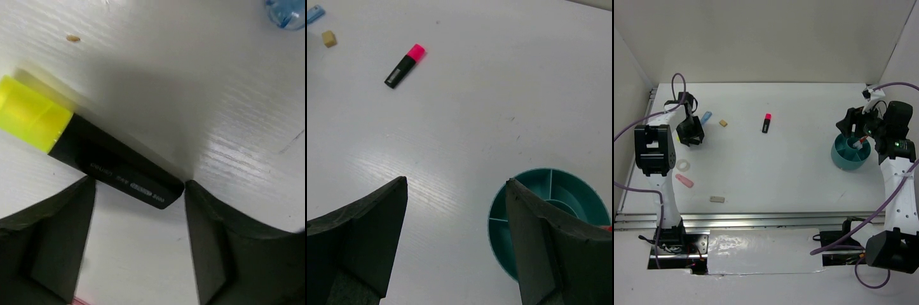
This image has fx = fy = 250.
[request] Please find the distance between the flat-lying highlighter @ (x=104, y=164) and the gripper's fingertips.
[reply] 2.8 cm
